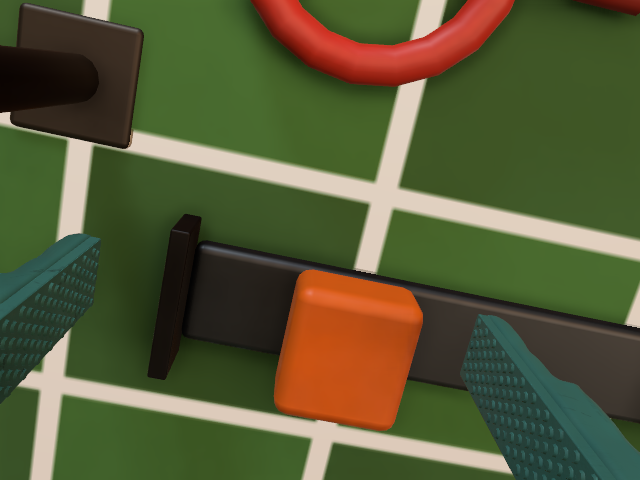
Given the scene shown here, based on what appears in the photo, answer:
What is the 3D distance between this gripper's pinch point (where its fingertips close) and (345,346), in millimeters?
34

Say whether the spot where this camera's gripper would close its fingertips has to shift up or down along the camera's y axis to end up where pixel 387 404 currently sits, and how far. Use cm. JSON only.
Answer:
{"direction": "down", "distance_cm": 4.1}

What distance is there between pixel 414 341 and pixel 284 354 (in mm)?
50

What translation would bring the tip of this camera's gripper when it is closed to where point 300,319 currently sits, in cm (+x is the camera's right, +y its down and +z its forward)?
(0.4, 0.6, 1.9)

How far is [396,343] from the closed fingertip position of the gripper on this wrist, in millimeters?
48

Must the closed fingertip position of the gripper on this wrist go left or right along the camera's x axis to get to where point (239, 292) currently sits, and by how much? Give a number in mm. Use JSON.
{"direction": "left", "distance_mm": 24}

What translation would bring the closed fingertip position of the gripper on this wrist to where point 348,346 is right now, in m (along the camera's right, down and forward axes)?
(0.022, 0.017, 0.022)

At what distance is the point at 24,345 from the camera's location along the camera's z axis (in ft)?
0.49

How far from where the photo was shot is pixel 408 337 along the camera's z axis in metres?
0.23

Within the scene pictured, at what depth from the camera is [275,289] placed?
0.873ft

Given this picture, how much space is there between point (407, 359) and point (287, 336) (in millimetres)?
47

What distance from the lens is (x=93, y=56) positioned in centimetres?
24.4

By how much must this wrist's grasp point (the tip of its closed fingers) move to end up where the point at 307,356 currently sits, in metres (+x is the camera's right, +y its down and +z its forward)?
(0.006, 0.021, 0.022)

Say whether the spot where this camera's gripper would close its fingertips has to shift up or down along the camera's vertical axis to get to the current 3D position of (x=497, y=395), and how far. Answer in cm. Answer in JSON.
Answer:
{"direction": "down", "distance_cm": 2.3}

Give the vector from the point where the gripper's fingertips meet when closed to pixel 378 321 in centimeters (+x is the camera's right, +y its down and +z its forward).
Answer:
(3.3, 0.7, 1.9)

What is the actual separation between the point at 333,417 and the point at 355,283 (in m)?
0.05

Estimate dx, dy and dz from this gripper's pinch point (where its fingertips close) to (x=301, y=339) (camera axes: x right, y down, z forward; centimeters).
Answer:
(0.4, 1.4, 2.1)

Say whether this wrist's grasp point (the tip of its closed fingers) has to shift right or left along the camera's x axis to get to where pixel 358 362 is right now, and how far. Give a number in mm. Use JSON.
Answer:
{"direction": "right", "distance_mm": 26}

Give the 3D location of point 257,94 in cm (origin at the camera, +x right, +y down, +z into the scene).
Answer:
(-2.6, -6.1, 25.1)

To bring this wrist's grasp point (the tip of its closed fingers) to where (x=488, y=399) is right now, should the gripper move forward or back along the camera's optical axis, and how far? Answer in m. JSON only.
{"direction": "back", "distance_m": 0.021}
